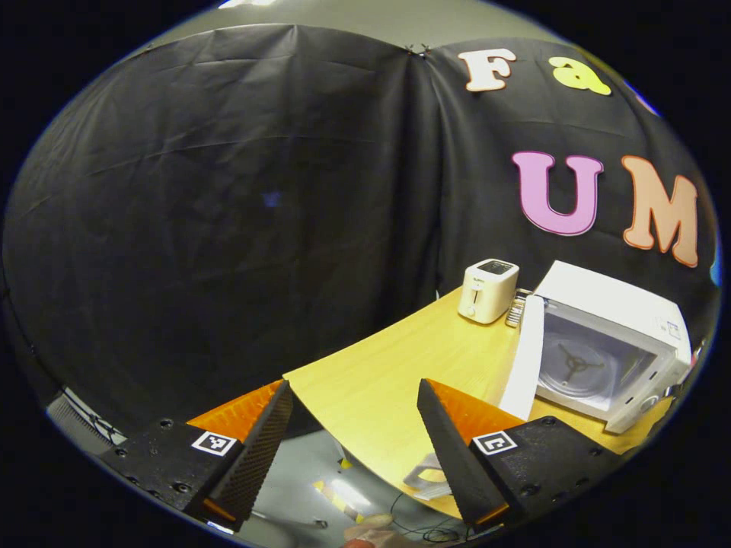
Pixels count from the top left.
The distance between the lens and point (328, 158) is 23.4 inches.
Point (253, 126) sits 17.8 inches from the camera.
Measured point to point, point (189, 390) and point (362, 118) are 42.6 inches apart.
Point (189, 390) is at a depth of 19.7 inches.
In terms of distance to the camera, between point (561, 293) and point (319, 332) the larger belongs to point (319, 332).
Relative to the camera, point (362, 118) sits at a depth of 24.2 inches.
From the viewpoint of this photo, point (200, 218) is 17.6 inches away.
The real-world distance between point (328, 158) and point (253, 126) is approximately 9.2 inches.
